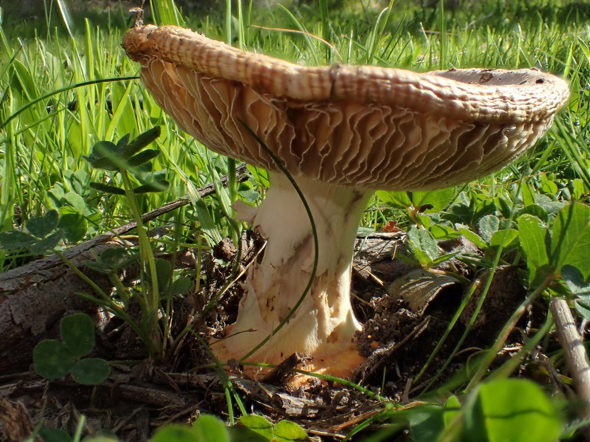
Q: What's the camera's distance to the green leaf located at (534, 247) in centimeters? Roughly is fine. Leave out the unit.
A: 16
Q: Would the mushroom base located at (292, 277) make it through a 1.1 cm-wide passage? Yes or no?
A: No
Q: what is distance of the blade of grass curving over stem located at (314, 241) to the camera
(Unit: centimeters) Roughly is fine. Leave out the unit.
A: 16
